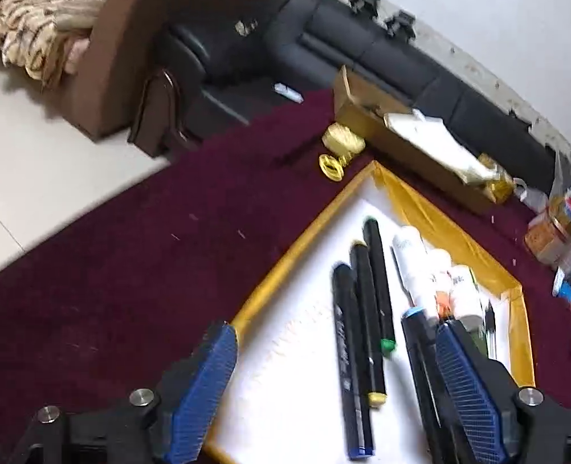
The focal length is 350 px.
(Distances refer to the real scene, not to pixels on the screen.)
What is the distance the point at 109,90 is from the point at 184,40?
0.340 meters

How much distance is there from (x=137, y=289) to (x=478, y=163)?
573 mm

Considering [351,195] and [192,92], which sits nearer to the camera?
[351,195]

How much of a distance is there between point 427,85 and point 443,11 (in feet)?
1.490

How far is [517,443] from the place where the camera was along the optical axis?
0.054m

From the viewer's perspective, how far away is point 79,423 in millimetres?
68

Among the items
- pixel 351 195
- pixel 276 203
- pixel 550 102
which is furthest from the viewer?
pixel 550 102

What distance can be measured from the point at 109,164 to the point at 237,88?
588 mm

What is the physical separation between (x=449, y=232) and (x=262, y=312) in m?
0.236

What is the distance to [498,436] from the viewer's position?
58 millimetres

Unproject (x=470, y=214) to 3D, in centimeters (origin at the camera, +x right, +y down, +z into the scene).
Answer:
(29.5, -3.0, 50.8)

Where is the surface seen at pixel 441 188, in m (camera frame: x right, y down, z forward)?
(0.235, -0.066, 0.491)

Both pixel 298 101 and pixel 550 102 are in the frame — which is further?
pixel 550 102

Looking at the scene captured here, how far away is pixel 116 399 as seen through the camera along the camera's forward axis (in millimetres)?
138

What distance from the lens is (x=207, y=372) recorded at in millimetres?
90

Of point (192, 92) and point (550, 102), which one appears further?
point (550, 102)

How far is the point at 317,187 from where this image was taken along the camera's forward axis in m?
0.344

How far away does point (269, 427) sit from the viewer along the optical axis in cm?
16.1

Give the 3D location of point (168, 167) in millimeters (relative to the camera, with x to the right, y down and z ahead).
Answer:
(-93, -50, 264)

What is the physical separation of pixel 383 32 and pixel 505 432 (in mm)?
1716

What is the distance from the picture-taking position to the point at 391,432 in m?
0.185

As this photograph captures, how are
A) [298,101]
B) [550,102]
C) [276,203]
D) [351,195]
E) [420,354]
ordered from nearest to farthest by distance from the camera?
[420,354] < [276,203] < [351,195] < [298,101] < [550,102]

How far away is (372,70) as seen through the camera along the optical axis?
1.435m
